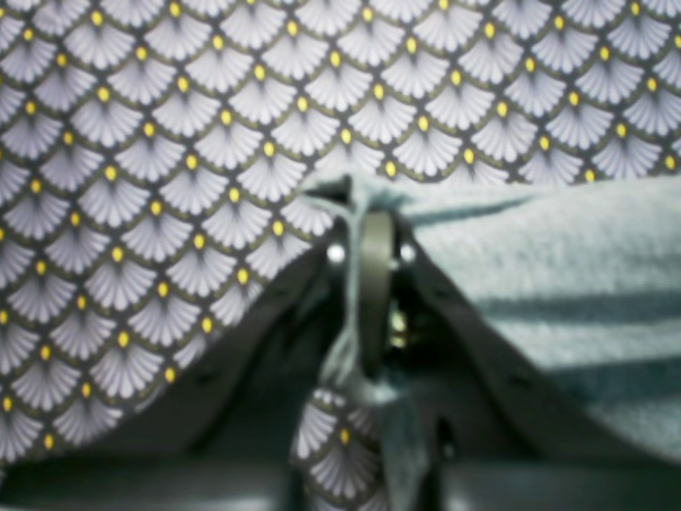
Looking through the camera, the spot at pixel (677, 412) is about 155 mm away.
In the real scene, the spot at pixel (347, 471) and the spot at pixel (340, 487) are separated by 8 mm, point to point.
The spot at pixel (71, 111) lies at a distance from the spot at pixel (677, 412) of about 318 mm.
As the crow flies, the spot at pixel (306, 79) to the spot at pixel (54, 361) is 182 mm.
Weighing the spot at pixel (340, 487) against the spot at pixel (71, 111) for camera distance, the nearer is the spot at pixel (340, 487).
